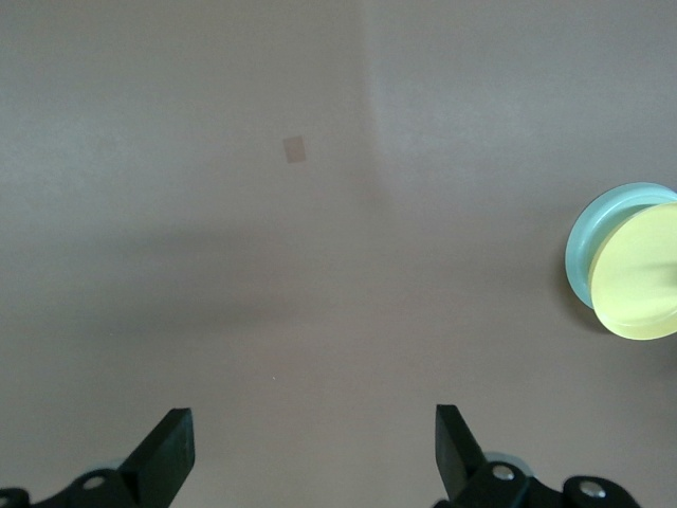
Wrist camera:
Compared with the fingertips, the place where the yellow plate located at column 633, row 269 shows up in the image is higher.
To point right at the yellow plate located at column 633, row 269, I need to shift 33.6 centimeters to the right and 2.5 centimeters up.
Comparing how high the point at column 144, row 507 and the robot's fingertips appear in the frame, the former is lower.
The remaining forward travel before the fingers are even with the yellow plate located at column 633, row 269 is 29.4 centimeters.
